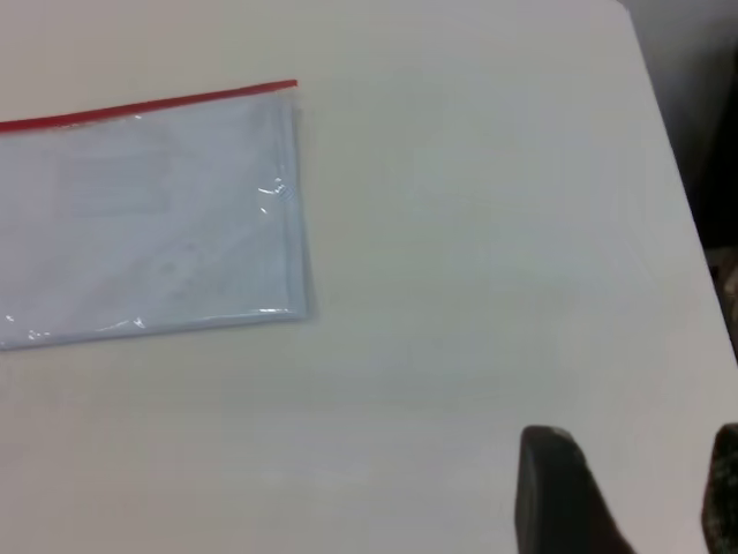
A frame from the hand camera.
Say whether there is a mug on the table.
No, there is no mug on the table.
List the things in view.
Clear pouch with red edge, white tabletop, black gripper fingers.
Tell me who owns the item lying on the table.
Can't tell from the photo.
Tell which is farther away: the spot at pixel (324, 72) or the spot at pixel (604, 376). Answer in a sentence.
Of the spot at pixel (324, 72) and the spot at pixel (604, 376), the camera is farther from the spot at pixel (324, 72).
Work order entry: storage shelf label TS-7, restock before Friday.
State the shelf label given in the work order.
TS-7
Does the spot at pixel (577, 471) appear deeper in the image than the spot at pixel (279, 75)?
no
